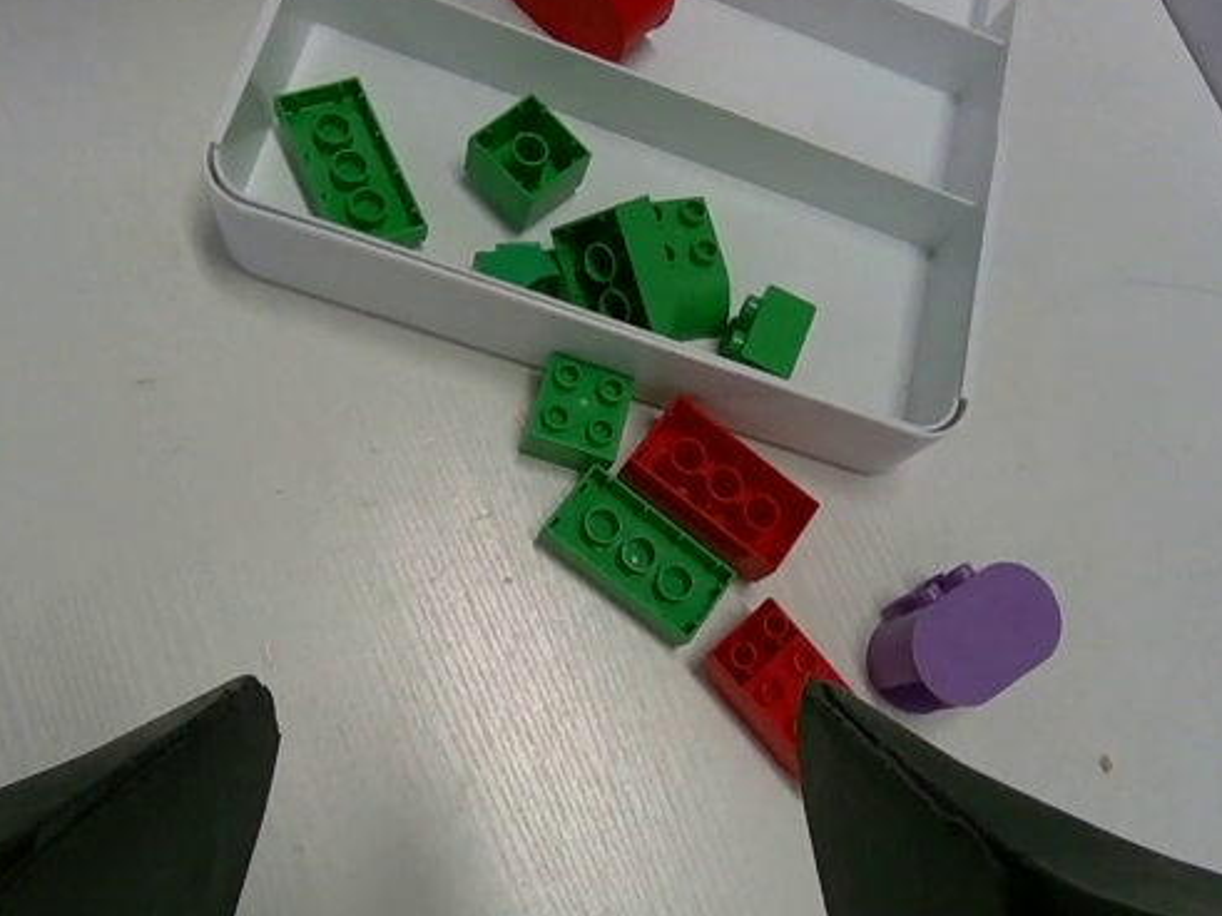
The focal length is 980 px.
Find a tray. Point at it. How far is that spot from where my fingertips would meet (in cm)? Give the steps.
Where the fingertips would meet: pixel (534, 703), depth ≈ 14.9 cm
Tray: pixel (837, 143), depth ≈ 39.9 cm
Forward = object depth − fingertip depth = 39.9 − 14.9 = 25.0 cm
Right of the fingertips ≈ 11.4 cm
Down from the fingertips ≈ -20.3 cm
Total distance = √(forward² + right² + down²) = √(25.0² + 11.4² + (-20.3)²) = 34.2 cm
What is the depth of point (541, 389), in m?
0.335
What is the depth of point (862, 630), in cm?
36.1
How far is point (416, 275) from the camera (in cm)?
31.4
